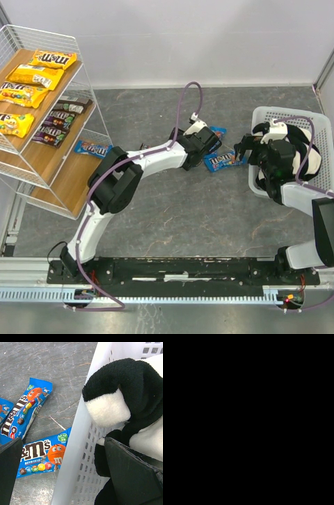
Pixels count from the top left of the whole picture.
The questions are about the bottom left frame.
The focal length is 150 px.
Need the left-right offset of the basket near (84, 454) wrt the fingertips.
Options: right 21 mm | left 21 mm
right 21 mm
